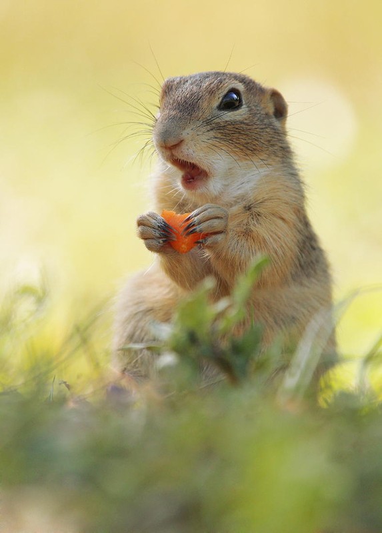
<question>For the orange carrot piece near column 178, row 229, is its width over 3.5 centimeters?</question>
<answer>no</answer>
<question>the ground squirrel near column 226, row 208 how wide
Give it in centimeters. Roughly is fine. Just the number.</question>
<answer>6</answer>
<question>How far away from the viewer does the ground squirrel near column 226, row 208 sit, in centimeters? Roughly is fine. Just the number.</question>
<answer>37</answer>
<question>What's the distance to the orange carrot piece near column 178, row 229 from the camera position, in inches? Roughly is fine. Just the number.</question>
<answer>13</answer>
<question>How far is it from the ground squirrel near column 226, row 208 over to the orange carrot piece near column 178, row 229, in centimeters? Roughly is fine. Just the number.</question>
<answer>4</answer>
